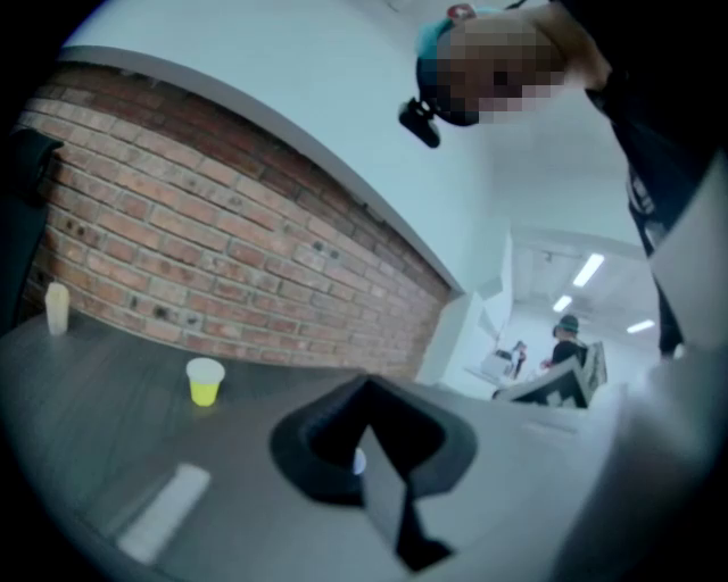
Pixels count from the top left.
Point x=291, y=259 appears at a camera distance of 0.501m.
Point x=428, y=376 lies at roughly 1.180m from the camera.
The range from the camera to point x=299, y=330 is 0.561m.
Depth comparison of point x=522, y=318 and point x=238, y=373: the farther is point x=522, y=318.
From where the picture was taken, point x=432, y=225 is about 0.720m away.
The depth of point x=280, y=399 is 0.375m.
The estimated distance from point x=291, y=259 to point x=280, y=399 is 0.398m.
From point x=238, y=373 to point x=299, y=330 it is 0.236m.
